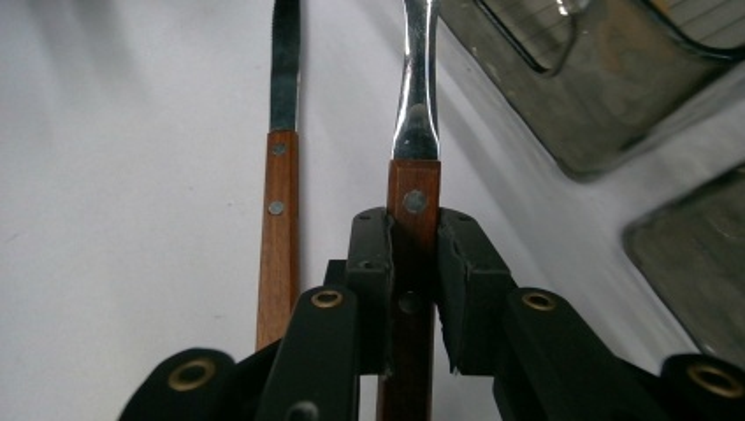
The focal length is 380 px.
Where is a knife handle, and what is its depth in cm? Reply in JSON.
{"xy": [278, 276], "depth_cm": 14.9}
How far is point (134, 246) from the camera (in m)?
0.171
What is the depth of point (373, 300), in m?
0.071
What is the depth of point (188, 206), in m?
0.174
